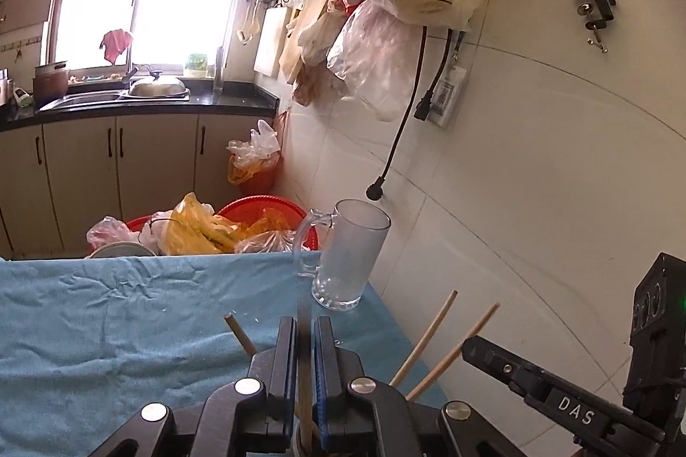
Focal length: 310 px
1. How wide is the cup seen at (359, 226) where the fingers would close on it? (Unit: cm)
around 12.0 cm
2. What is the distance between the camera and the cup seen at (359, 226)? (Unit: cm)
around 38.6 cm
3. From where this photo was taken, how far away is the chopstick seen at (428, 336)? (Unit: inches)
around 8.5 in
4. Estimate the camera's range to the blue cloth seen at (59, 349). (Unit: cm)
around 27.1 cm
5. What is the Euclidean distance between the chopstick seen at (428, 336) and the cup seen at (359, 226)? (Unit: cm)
around 19.7 cm
